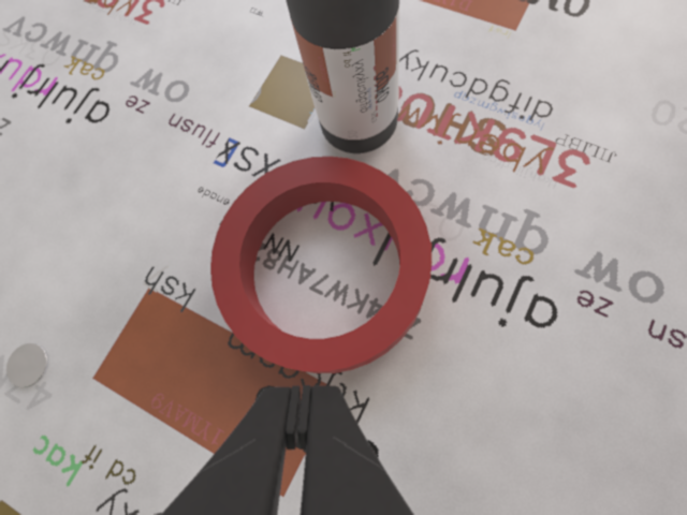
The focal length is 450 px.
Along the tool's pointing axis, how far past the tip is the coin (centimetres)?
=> 11.4
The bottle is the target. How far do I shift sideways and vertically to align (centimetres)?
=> 1.5 to the right, then 7.8 up
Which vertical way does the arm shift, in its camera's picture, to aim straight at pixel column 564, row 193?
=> up
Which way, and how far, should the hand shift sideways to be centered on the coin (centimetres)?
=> 15.2 to the left
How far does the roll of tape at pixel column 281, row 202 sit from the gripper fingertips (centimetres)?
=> 13.8
